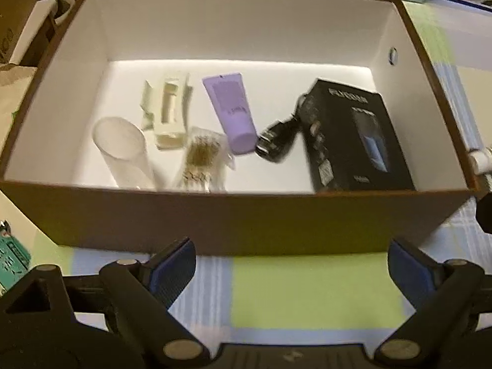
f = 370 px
object width the lilac tube: 3.1 centimetres
the lilac tube range from camera: 38.9 centimetres
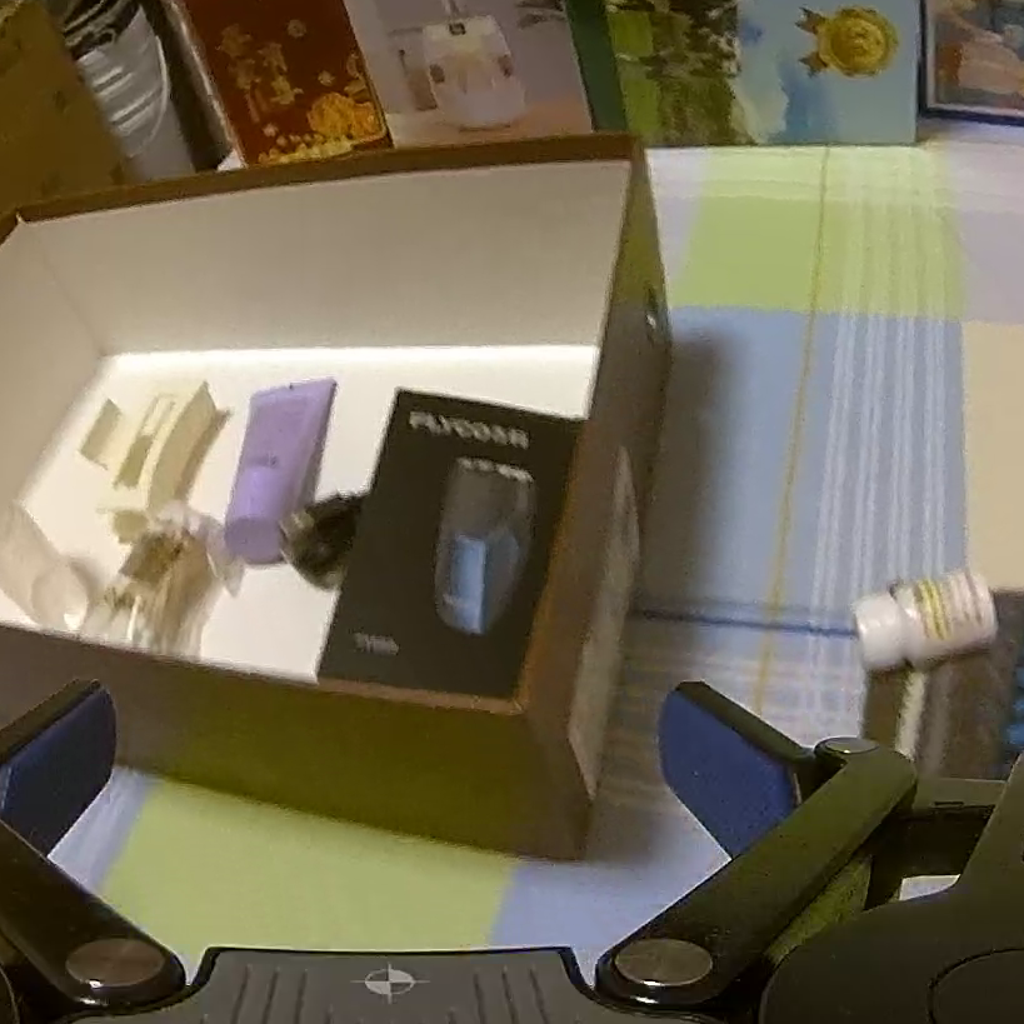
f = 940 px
object width the purple tube: 3.4 centimetres
the purple tube range from camera: 44.0 centimetres
